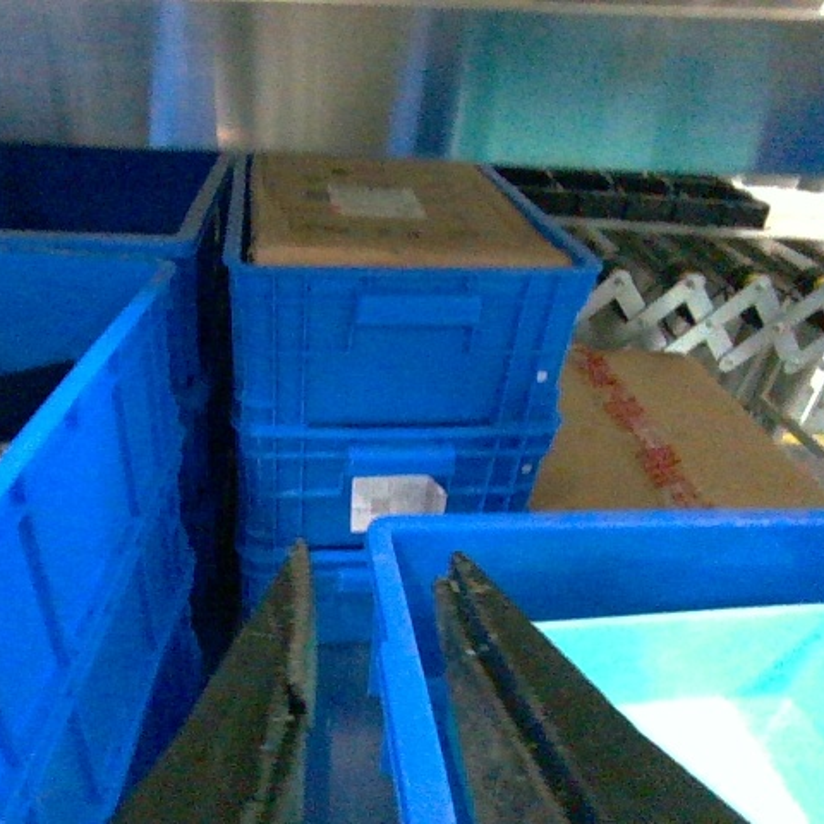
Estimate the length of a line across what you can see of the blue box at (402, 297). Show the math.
Actual size: about 30.0 cm
Edge pixels: (232, 293), (583, 302)
Size in pixels = sqrt((583 - 232)^2 + (302 - 293)^2) = 351 px
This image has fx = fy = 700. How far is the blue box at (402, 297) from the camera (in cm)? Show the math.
Distance = focal length * actual size / size in pixels = 700 * 30.0 / 351 = 59.8 cm
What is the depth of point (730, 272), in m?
1.122
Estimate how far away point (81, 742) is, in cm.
44.2
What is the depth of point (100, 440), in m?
0.445
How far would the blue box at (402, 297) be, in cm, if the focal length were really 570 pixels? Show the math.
Distance = focal length * actual size / size in pixels = 570 * 30.0 / 351 = 48.7 cm
